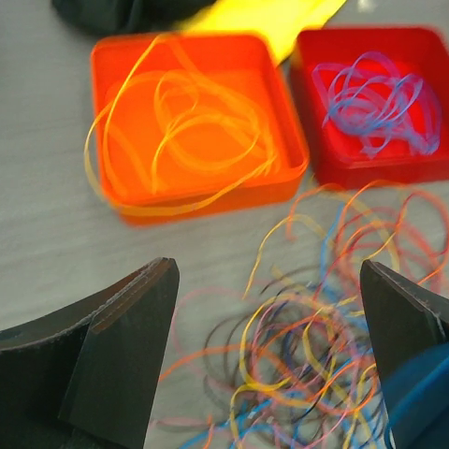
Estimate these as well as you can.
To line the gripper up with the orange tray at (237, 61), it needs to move 4.0 cm to the left.
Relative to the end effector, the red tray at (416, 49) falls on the right.
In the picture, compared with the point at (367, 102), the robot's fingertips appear lower.
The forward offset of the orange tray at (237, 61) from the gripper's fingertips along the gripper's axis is 34.0 cm.
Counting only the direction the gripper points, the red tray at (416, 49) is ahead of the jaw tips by 38.7 cm.
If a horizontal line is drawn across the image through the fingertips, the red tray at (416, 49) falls above it.
